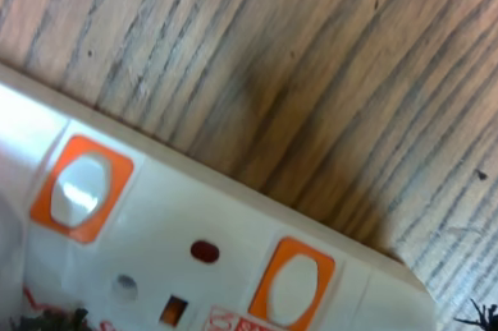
In camera coordinates, the orange switch located at (300, 270) has a depth of 0.10 m.
